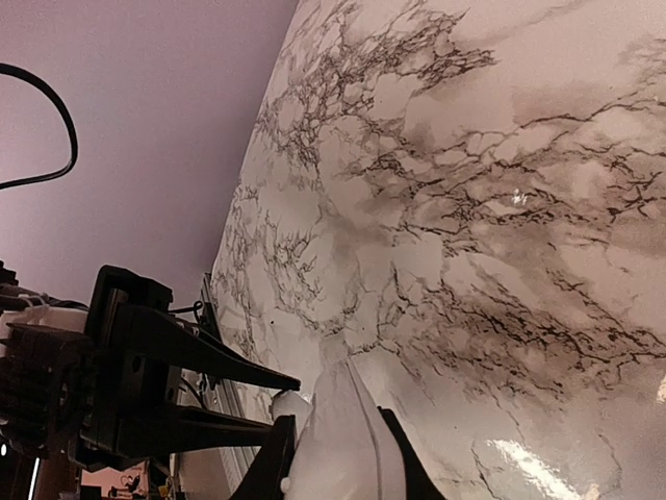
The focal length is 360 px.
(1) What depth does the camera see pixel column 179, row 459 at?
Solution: 78.6 centimeters
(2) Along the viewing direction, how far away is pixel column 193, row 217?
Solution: 72.3 centimeters
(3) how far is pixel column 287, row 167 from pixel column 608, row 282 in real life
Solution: 36.5 centimeters
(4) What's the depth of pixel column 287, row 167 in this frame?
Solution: 41.7 centimeters
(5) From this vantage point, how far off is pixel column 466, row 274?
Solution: 16.2 centimeters
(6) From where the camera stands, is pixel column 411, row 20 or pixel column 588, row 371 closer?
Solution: pixel column 588, row 371
